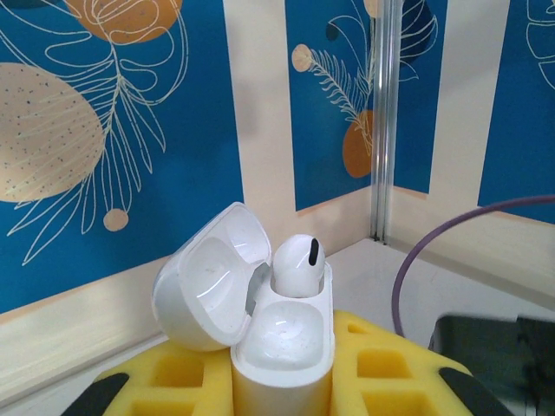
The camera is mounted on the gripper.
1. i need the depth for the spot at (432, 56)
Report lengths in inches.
Maybe 27.9in.
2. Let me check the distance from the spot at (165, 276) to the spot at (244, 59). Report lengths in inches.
Just about 23.1in.
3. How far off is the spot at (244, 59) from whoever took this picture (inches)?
Depth: 23.0in.
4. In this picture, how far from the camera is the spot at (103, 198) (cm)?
Approximately 50.5cm.
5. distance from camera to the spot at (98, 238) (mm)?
Close to 515mm.
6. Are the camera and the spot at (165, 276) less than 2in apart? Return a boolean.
False
